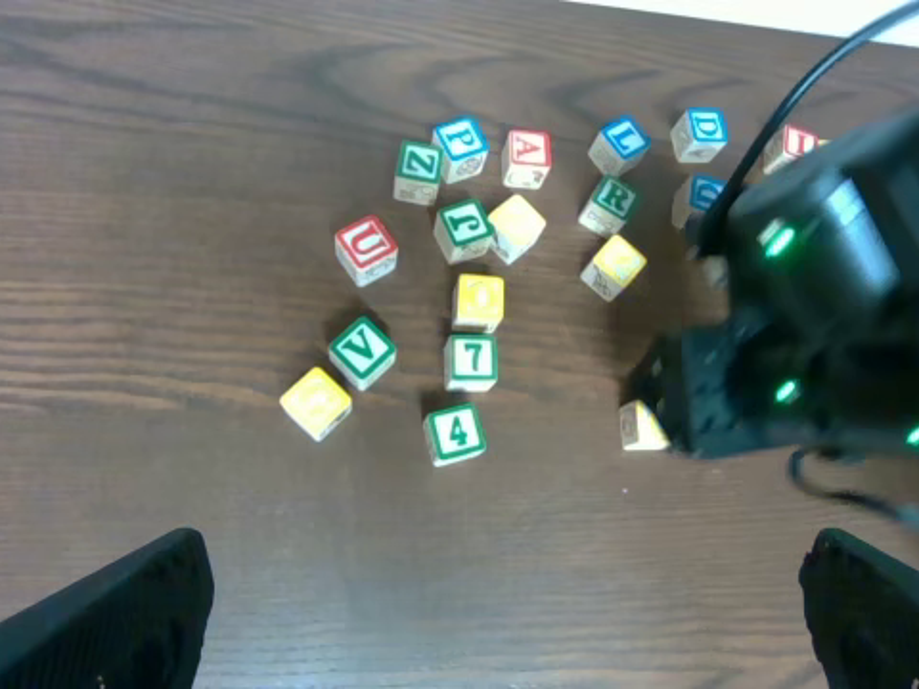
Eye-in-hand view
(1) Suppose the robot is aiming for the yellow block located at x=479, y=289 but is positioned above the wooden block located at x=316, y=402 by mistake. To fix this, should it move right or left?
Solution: right
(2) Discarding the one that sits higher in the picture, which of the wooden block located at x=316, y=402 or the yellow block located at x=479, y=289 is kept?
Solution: the wooden block
